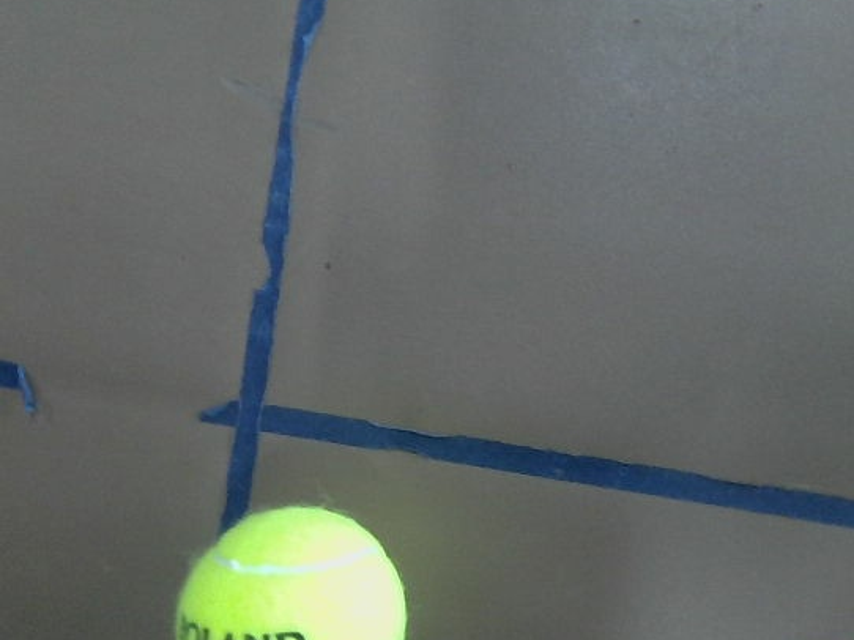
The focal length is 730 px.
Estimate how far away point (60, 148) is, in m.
0.28
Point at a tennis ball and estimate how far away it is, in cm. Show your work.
Location: (292, 610)
Endpoints: (177, 620), (405, 620)
Apparent span = 405 − 177 = 228 px
Actual span ≈ 6.6 cm
Distance from the camera = focal length × actual span ÷ apparent span = 730 × 6.6 ÷ 228 = 21.1 cm
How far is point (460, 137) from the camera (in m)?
0.26
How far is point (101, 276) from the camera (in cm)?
27.3
